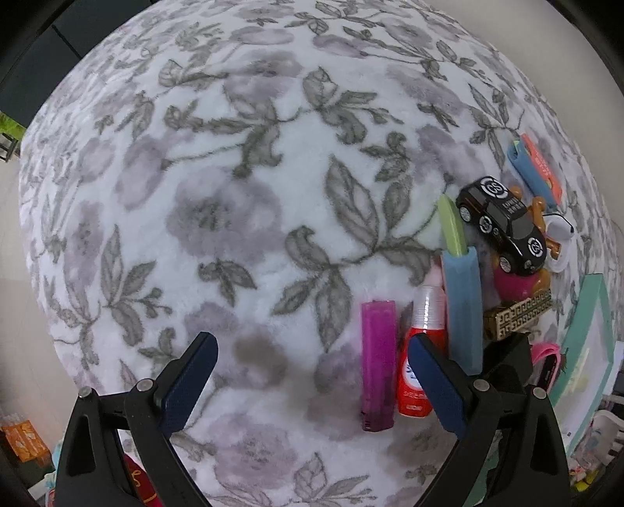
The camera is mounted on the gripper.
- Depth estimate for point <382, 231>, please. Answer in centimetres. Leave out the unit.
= 13.3
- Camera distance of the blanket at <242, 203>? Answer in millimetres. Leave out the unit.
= 131
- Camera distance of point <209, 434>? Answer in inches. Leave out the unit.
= 4.7
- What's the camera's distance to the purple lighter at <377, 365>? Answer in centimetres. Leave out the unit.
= 11.8
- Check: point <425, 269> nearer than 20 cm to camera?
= Yes
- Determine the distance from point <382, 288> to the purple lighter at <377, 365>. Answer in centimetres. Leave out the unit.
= 4.3
